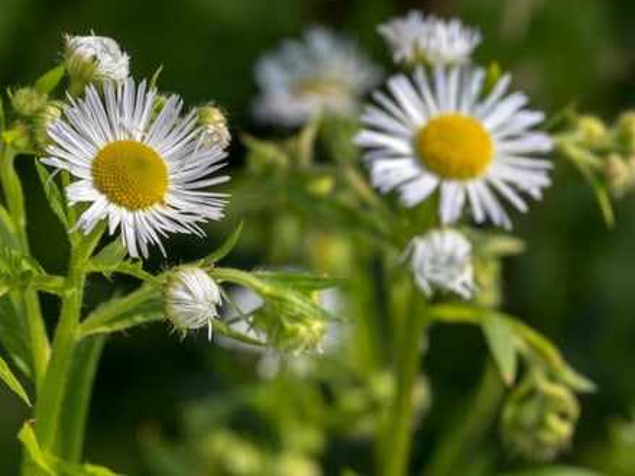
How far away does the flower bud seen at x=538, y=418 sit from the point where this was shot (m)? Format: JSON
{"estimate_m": 0.207}
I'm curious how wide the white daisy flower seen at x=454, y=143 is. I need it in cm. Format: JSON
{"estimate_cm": 1.8}
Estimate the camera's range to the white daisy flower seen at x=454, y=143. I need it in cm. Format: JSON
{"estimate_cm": 20.5}
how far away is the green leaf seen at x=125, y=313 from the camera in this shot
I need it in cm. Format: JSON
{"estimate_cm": 18.0}
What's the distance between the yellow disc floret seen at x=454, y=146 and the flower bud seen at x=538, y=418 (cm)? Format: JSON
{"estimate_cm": 2.7}
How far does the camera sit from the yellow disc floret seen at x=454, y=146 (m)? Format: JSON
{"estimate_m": 0.205}
